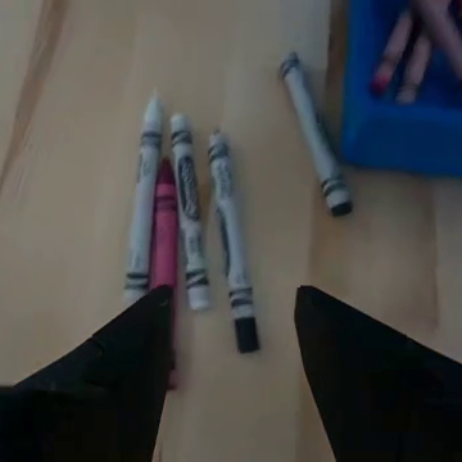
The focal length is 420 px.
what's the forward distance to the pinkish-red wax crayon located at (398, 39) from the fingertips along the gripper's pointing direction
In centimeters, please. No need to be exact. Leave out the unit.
11
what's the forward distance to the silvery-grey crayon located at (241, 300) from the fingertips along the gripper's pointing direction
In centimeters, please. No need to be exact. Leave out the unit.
4
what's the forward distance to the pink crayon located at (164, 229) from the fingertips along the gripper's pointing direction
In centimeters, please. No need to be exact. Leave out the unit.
6
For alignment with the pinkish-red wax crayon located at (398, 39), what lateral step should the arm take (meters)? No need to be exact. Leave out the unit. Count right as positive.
0.08
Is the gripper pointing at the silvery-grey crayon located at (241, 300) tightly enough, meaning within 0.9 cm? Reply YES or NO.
NO.
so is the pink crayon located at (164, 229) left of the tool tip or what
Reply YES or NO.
YES.
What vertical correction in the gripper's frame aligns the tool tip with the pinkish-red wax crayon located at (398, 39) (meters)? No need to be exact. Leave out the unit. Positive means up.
0.07
